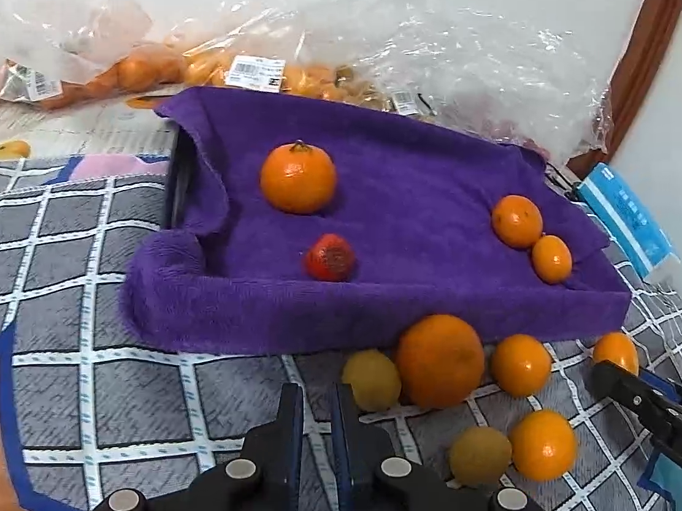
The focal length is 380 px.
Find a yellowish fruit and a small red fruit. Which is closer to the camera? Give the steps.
Yellowish fruit: at (371, 379), depth ≈ 14.2 cm
Small red fruit: at (331, 255), depth ≈ 17.3 cm
Comparison: 14.2 < 17.3
Closer to the camera: yellowish fruit
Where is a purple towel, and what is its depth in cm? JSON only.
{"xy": [411, 265], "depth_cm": 21.4}
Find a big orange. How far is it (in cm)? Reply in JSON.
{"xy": [439, 360], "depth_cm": 14.2}
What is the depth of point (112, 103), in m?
0.274
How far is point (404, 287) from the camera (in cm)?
15.1
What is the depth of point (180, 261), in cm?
13.3
